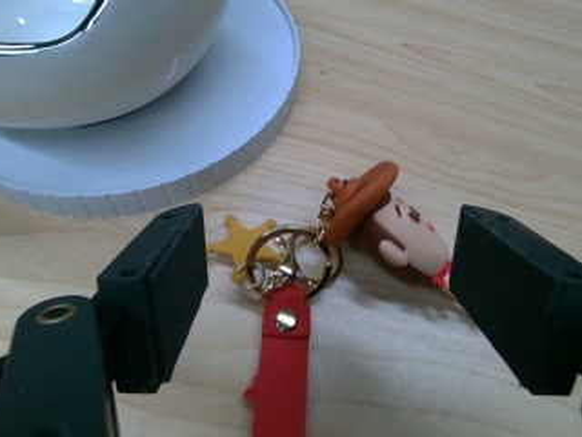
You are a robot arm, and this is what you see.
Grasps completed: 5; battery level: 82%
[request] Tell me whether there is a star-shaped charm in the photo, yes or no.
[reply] Yes, there is a yellow star-shaped charm.
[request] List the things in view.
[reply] Keychain, rounded white object, pale round base, wood-grain surface, gripper jaws
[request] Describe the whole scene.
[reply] A keychain with a red strap, a gold ring, a yellow star charm and a cartoon figure in a brown hat lies on a light wood-grain surface. Behind it, a glossy white rounded object sits on a pale round base. Dark gripper jaws show at the left and right edges of the photo.
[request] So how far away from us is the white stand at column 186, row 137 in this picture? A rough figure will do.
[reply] about 162 millimetres
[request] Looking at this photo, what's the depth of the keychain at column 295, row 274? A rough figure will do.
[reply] about 142 millimetres
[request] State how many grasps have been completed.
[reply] 5 grasps
